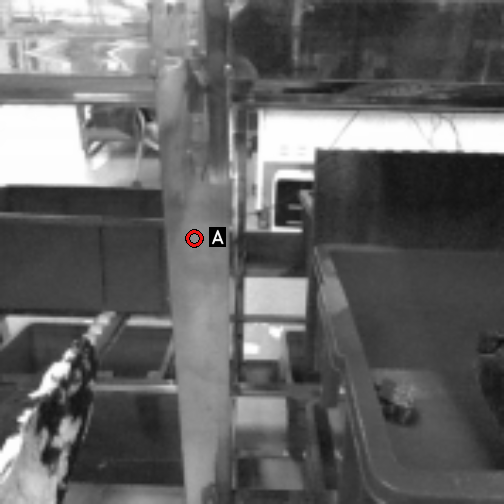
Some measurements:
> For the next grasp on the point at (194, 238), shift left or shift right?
left
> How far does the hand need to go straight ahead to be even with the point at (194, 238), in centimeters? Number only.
14.6
